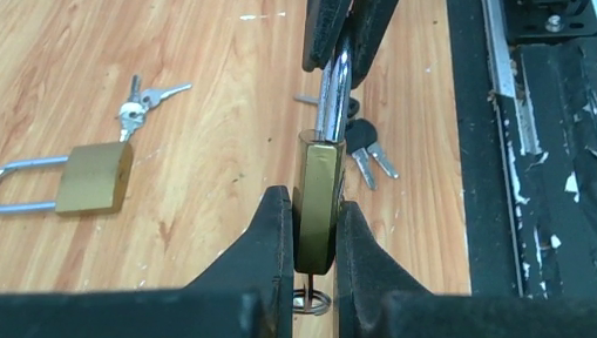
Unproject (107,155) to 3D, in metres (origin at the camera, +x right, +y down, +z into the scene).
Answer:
(-0.142, -0.010, 0.384)

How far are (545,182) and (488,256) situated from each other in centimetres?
6.6

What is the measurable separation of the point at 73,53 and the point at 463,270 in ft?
1.290

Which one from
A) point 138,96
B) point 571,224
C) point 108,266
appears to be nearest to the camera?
point 571,224

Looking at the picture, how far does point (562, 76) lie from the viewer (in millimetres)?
368

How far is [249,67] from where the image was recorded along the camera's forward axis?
0.428 m

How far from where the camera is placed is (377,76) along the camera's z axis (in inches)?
15.72

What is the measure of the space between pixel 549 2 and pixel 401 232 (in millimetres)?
231

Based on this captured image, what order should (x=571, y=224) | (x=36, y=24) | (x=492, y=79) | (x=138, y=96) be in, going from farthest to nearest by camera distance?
(x=36, y=24)
(x=138, y=96)
(x=492, y=79)
(x=571, y=224)

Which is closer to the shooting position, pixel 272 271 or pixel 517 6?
pixel 272 271

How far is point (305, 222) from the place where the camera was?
11.9 centimetres

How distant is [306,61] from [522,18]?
0.343m

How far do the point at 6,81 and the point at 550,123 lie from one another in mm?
467

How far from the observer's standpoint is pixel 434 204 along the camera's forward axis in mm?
334

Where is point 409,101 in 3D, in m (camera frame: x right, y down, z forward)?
(0.085, -0.052, 0.381)

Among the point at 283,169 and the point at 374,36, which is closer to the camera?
the point at 374,36

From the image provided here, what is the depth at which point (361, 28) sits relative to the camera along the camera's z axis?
0.112m

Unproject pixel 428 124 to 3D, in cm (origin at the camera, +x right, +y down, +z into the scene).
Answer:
(9.6, -3.2, 36.7)

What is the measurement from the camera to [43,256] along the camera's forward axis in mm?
366

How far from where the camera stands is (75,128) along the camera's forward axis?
42.6 centimetres

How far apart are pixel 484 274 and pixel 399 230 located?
5.8 centimetres

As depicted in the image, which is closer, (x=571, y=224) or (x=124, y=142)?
(x=571, y=224)

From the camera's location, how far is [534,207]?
1.051 ft
